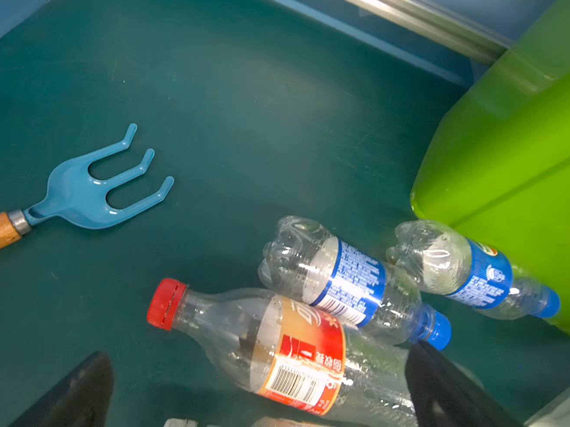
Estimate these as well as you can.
Looking at the blue hand fork and the red cap at pixel <169, 292>, the one closer to the robot's fingers is the red cap.
